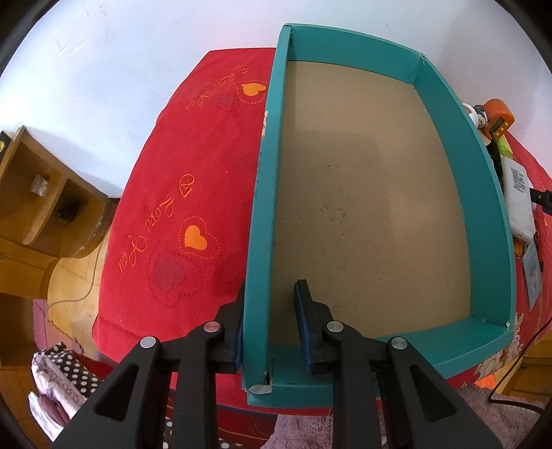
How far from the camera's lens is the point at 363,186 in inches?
5.80

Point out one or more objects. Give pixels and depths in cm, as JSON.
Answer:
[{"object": "empty teal box", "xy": [262, 221], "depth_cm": 8.8}]

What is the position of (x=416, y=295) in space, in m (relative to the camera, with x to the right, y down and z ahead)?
(0.101, 0.046, 0.122)

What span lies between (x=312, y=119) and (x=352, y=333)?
16.7cm

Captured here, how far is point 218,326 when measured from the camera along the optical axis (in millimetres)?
76

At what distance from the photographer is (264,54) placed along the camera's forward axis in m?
0.204

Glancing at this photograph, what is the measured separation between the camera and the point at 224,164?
0.153 m

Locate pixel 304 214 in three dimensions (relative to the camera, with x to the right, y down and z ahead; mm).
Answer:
(20, -10, 142)

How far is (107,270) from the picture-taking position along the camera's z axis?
0.429ft

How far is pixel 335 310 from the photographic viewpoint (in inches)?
4.84

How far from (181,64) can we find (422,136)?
0.356 meters

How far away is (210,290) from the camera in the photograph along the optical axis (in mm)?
127

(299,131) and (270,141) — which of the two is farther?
(299,131)

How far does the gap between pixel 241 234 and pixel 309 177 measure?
0.064m

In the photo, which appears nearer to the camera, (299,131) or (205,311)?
(205,311)

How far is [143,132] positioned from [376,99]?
0.497 m

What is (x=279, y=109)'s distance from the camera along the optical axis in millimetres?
106

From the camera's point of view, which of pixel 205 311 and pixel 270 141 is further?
pixel 205 311
